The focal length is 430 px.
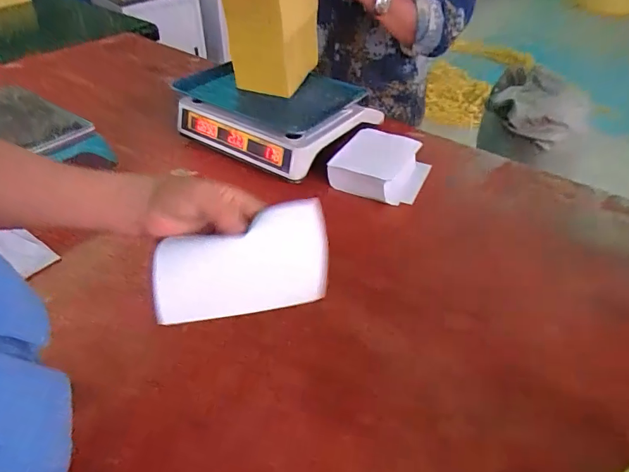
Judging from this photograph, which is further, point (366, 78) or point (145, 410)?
point (366, 78)

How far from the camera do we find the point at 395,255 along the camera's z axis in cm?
66.0

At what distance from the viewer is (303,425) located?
447 millimetres

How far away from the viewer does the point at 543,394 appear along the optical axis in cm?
49.1

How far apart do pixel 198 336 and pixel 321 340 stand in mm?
149

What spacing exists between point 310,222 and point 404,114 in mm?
795

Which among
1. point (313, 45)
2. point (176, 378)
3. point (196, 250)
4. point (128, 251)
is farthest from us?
point (313, 45)

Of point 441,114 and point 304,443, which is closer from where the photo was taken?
point 304,443

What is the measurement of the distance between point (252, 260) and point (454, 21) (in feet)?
2.667

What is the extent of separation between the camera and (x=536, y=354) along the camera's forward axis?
1.742 ft

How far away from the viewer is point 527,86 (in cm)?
167.2

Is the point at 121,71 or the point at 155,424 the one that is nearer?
the point at 155,424

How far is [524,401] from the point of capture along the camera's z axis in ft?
1.573

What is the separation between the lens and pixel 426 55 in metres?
0.982

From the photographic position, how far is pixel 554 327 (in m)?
0.559

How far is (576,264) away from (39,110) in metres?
0.916

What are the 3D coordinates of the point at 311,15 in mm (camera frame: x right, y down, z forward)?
(-6, -435, 847)

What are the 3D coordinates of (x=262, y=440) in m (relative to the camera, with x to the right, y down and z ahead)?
(-0.053, 0.206, 0.435)

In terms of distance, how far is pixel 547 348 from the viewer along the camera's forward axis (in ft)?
1.762

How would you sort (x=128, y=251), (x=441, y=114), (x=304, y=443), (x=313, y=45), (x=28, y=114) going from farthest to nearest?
(x=441, y=114)
(x=313, y=45)
(x=28, y=114)
(x=128, y=251)
(x=304, y=443)

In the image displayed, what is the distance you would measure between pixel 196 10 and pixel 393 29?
160.6 cm

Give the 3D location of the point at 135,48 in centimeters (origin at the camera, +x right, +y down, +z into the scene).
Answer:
(-51.3, -53.7, 123.0)

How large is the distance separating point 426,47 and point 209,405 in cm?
86.0
